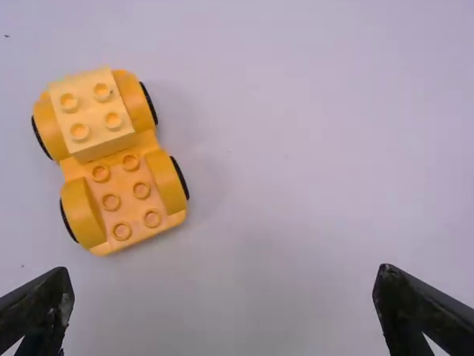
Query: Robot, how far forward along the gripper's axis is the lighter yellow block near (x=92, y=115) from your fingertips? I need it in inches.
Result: It's 2.9 in.
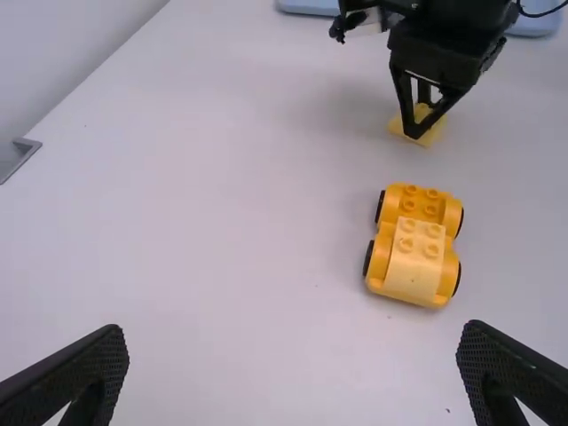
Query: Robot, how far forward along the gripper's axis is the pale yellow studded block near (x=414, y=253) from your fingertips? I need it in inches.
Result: It's 4.6 in.
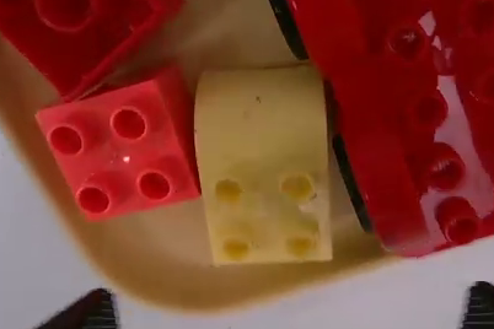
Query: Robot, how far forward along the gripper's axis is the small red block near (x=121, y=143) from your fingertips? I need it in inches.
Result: It's 1.5 in.
